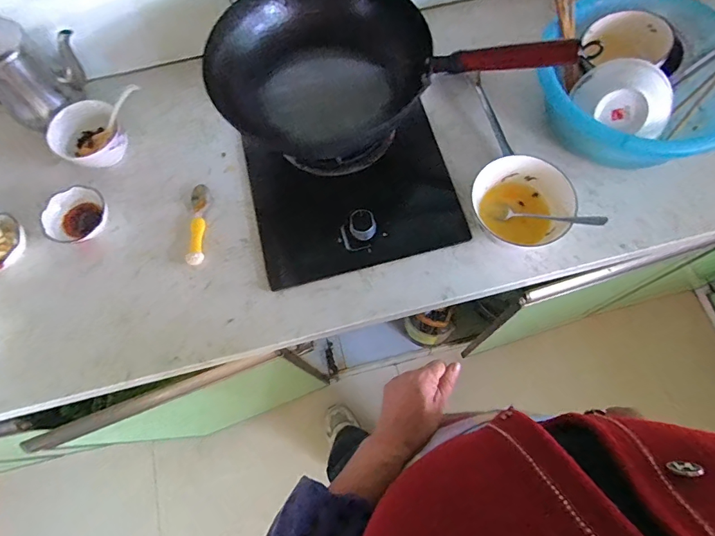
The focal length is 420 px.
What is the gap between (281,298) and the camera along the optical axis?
64.6 centimetres

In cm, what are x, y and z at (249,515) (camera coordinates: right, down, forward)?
(-31.6, 72.8, 124.2)

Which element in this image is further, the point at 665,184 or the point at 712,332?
the point at 712,332

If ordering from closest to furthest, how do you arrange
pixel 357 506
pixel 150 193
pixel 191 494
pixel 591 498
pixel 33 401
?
pixel 591 498
pixel 357 506
pixel 33 401
pixel 150 193
pixel 191 494

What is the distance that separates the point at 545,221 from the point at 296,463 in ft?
3.45

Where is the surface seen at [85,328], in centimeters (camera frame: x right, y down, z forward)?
(-41.4, 9.2, 65.8)

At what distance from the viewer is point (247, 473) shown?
1279 millimetres

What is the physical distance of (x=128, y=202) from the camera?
2.351 feet

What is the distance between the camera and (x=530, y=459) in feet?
0.81

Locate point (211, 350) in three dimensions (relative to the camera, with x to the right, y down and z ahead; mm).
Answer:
(-213, 122, 626)

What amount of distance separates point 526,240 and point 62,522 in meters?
1.67

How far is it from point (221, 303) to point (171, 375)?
12.3cm

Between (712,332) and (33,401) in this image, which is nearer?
(33,401)

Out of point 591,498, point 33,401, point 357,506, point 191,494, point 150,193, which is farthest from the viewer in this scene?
point 191,494

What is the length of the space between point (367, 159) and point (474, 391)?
896 millimetres

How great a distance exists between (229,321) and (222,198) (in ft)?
0.68

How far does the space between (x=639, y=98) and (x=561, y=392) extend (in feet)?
3.15

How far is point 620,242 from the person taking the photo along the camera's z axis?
2.085ft

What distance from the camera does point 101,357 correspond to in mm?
638

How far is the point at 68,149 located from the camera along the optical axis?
0.71 m

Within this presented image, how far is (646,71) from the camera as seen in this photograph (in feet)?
1.91

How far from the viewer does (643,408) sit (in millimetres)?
1215
